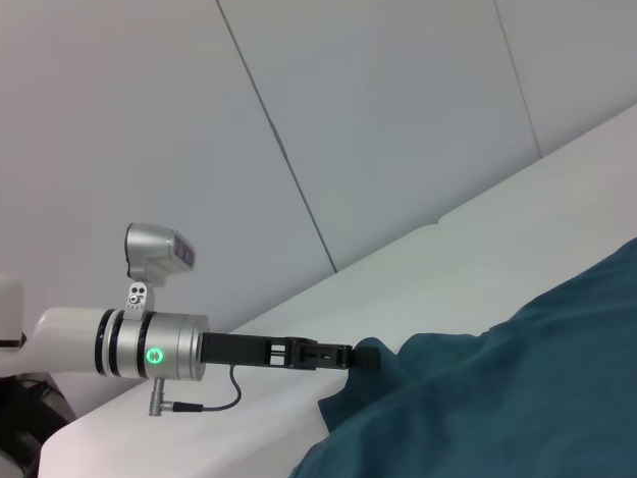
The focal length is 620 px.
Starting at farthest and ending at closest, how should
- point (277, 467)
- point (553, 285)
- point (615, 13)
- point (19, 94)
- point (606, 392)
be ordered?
1. point (615, 13)
2. point (19, 94)
3. point (553, 285)
4. point (277, 467)
5. point (606, 392)

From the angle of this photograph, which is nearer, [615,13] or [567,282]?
[567,282]

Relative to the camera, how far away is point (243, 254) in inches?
34.18

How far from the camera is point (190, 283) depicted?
0.85 m

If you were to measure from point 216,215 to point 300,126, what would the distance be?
169mm

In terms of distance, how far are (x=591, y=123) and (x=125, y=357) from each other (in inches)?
33.18

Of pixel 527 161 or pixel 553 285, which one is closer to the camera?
pixel 553 285

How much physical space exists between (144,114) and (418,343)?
1.472ft

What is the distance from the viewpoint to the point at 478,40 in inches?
36.02

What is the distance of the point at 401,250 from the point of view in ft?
2.86

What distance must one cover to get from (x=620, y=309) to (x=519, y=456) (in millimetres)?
180

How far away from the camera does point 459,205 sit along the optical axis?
0.96 m

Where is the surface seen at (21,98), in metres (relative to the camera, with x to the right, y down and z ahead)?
(-0.345, -0.164, 0.730)

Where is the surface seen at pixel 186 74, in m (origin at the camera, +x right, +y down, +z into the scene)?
(-0.168, -0.208, 0.791)

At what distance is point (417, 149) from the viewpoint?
92.2 cm

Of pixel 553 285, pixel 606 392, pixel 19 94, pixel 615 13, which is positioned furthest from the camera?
pixel 615 13

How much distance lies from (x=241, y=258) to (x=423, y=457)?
1.577ft

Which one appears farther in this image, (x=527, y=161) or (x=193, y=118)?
(x=527, y=161)

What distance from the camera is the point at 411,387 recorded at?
0.52 m

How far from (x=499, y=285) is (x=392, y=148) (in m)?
0.33

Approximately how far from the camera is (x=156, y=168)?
2.632 ft

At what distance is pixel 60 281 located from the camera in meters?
0.79

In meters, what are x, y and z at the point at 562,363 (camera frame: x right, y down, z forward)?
(0.189, 0.097, 0.480)
